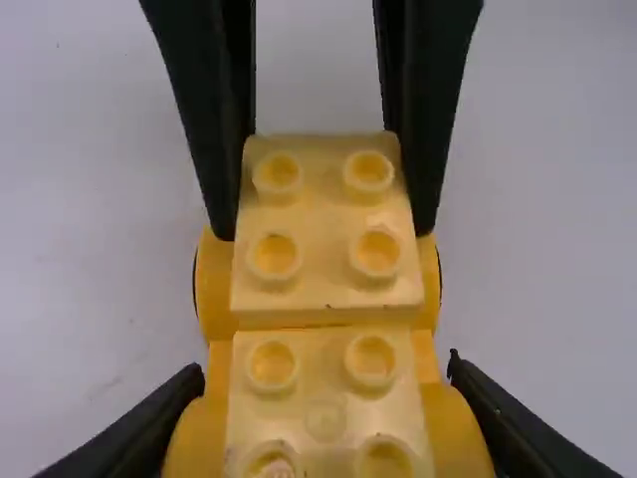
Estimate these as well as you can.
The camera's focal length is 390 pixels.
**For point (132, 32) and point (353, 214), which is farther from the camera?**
Point (132, 32).

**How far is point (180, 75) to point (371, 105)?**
About 12.4 centimetres.

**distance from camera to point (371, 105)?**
About 17.3 centimetres.

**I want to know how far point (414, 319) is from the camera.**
About 7.1 centimetres.

